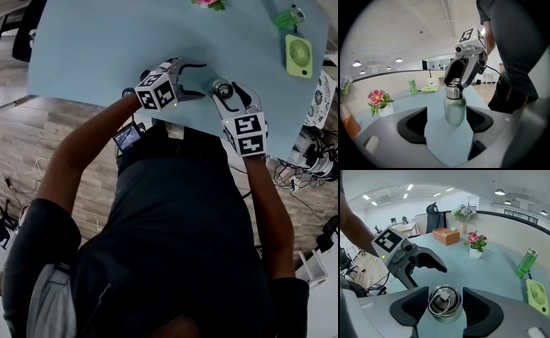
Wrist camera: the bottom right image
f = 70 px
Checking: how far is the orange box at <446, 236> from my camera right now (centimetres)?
49.6 centimetres
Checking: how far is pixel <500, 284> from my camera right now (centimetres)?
22.0 centimetres
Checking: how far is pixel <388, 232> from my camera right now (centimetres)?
13.8 centimetres
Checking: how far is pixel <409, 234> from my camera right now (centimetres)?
131.8 centimetres
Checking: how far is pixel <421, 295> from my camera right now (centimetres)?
7.2 centimetres
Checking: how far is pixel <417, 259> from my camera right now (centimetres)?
19.2 centimetres
